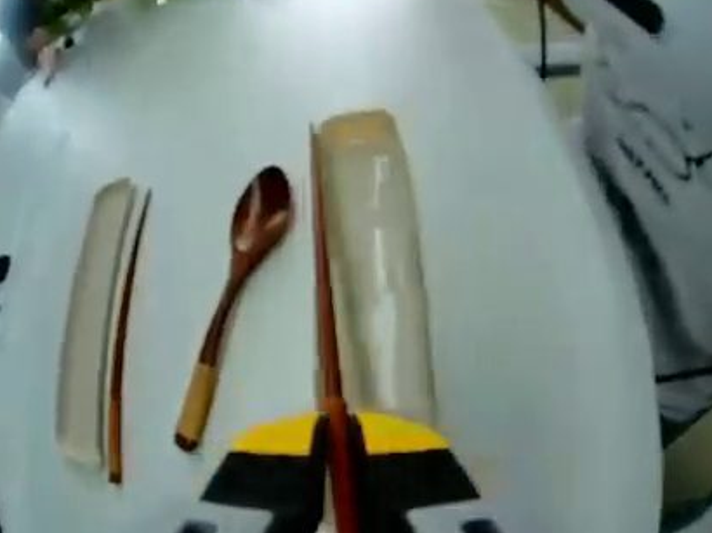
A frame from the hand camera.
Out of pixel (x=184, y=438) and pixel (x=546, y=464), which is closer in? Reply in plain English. Pixel (x=546, y=464) is closer.
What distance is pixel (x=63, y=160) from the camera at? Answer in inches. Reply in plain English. Roughly 13.7 inches from the viewpoint.
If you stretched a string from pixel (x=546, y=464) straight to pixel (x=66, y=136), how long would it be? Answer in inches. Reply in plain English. I'd say 24.7 inches.
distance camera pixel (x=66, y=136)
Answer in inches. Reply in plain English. Roughly 14.8 inches from the viewpoint.
